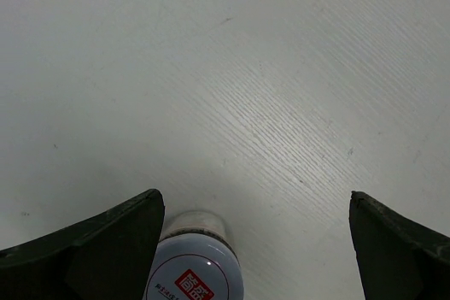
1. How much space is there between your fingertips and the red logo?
2.7 in.
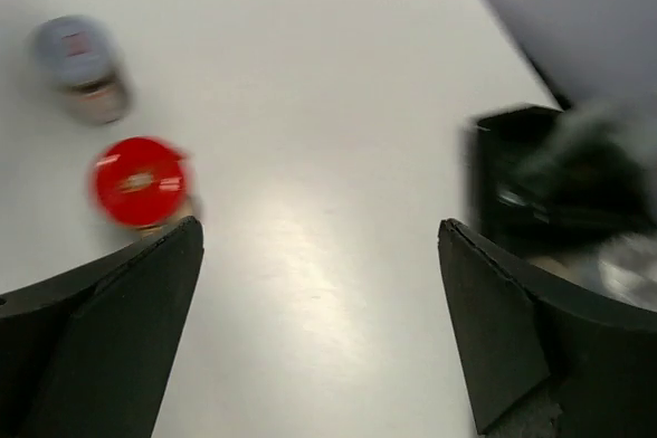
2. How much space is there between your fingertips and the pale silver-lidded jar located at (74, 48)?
12.8 in.
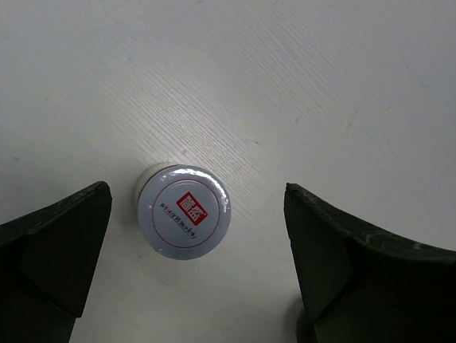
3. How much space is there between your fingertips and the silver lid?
2.1 in.
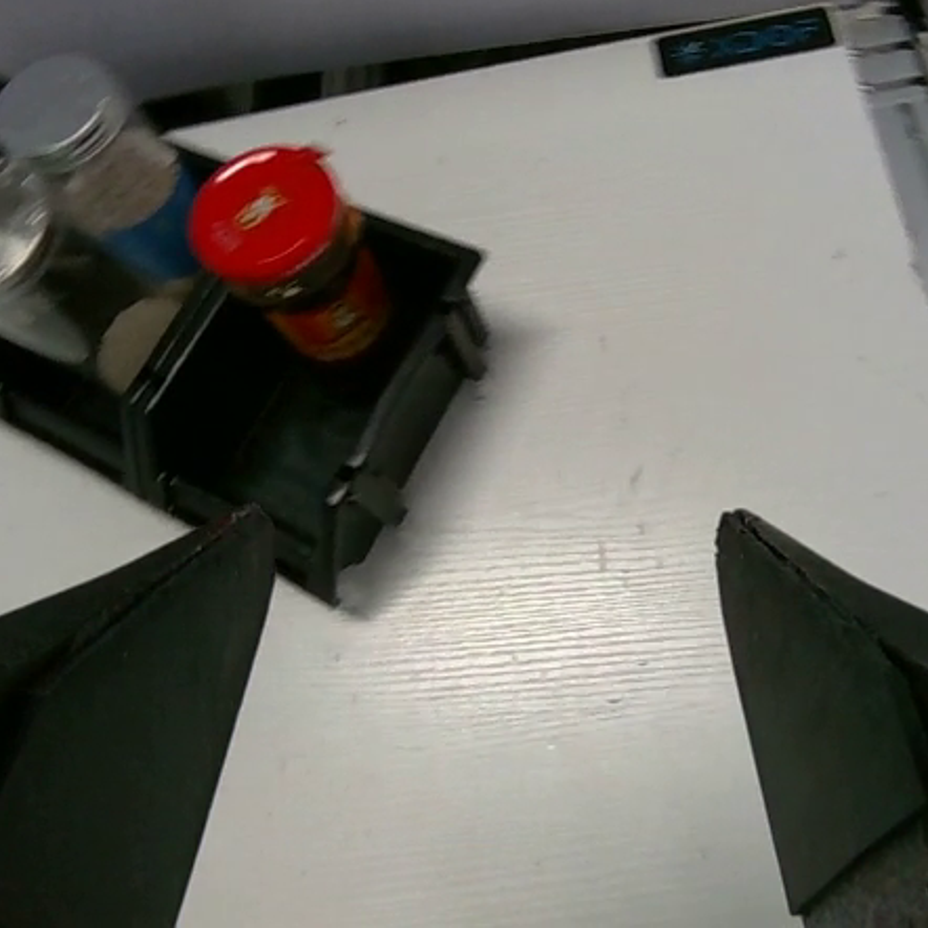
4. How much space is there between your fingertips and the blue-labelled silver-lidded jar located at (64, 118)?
13.2 in.
